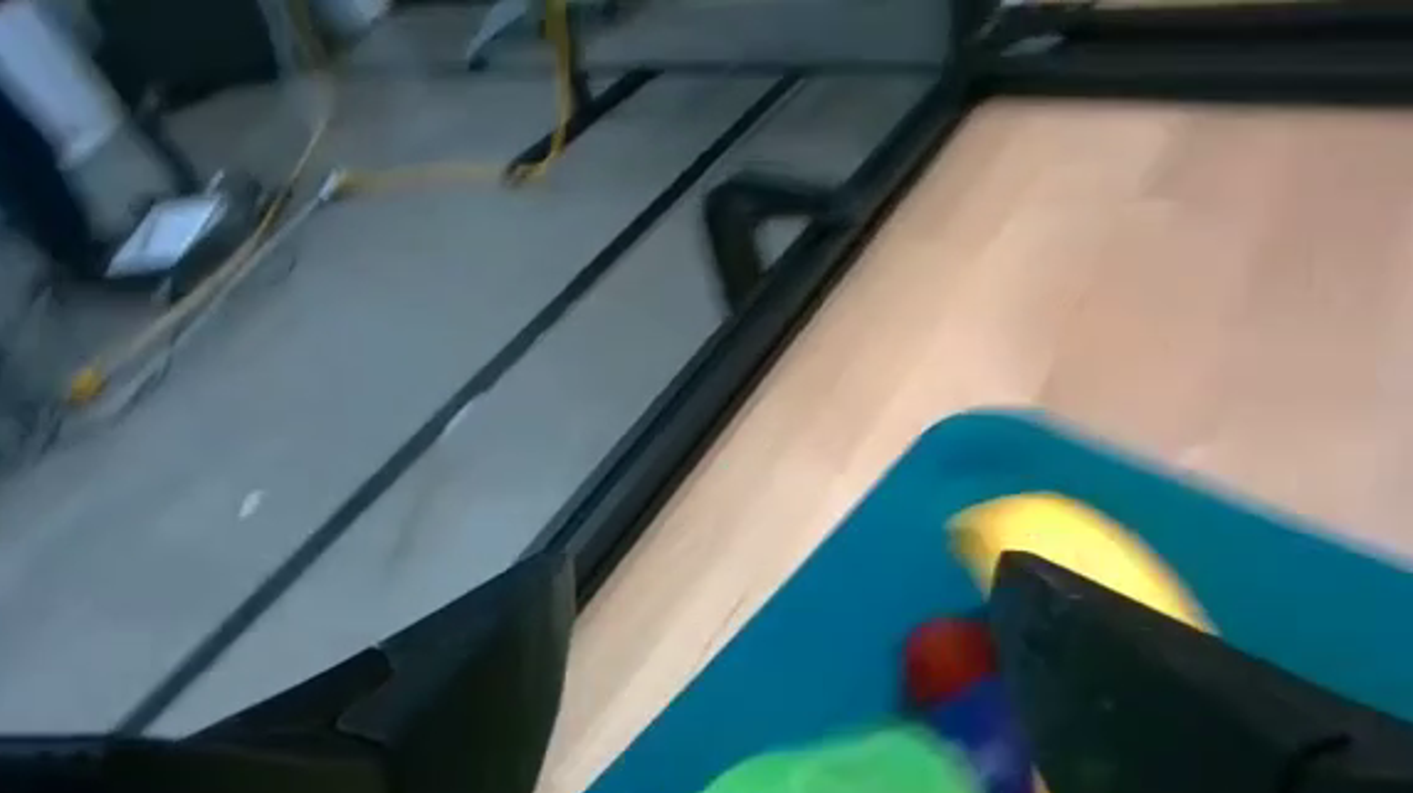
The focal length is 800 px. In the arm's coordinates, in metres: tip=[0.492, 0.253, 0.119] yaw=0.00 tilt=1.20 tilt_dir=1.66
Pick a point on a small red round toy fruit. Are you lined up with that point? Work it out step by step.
Small red round toy fruit: at (947, 643)
Going straight down, the gripper lands at: (828, 743)
Gap right in the picture ≈ 0.028 m
Gap up in the picture ≈ 0.049 m
Picture right, in the arm's axes = (cos(yaw), sin(yaw)) = (cos(0.00), sin(0.00)) = (1.000, 0.000)
Picture up, in the arm's axes = (-sin(yaw), cos(yaw)) = (0.000, 1.000)
Move = gap right * picture right + gap up * picture up = 0.028 * (1.000, 0.000) + 0.049 * (0.000, 1.000) = (0.028, 0.049) m
Target = tip + move = (0.492, 0.253) + (0.028, 0.049) = (0.520, 0.302) m
Length of the move = sqrt(0.028^2 + 0.049^2) = 0.056 m
Lined up (within 0.02 m)? 0.056 >= 0.02, so no
